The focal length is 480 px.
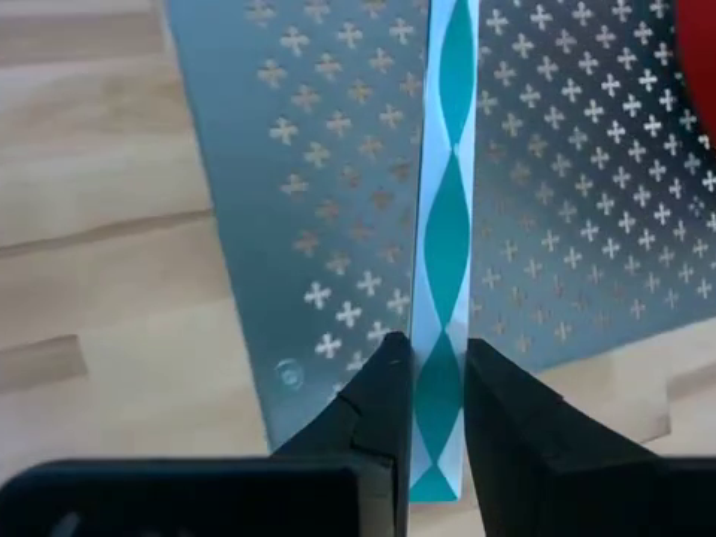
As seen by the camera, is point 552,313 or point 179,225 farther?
point 179,225

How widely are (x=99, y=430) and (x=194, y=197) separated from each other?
0.133 meters

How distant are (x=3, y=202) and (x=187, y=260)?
87 mm

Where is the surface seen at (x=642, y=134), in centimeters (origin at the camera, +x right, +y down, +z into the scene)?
(10.0, -4.7, 16.3)

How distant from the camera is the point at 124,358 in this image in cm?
26.1

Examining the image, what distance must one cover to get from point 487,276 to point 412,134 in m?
0.050

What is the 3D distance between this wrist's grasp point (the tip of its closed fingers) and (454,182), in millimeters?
39

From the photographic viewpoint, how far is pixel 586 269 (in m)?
0.162

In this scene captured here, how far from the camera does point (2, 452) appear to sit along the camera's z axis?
0.253 meters

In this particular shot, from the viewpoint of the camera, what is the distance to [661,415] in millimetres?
340

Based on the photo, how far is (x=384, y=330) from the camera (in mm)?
148

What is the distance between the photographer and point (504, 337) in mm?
158

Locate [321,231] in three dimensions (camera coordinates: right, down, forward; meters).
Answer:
(-0.010, -0.010, 0.141)

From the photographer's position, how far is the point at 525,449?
6.3cm

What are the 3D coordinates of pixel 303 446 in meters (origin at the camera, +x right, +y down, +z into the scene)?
(-0.007, 0.022, 0.061)

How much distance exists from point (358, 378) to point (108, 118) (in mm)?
227

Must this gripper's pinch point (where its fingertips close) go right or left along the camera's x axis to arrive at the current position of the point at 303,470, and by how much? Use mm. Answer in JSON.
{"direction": "left", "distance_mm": 22}

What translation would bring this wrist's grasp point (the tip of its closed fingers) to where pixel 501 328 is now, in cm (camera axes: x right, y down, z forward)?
(3.0, 0.0, 4.9)

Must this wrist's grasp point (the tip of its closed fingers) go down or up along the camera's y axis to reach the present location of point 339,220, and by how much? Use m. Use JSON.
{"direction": "up", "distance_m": 0.034}

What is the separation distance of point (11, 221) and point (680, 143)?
296mm

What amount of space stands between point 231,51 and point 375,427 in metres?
0.110

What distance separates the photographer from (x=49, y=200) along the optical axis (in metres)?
0.247

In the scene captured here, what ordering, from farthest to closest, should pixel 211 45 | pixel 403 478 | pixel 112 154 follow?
pixel 112 154 > pixel 211 45 > pixel 403 478

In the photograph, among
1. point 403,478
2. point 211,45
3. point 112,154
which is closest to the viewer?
point 403,478

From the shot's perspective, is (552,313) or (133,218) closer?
(552,313)

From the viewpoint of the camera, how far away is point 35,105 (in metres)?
0.242

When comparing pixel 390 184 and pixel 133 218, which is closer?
pixel 390 184
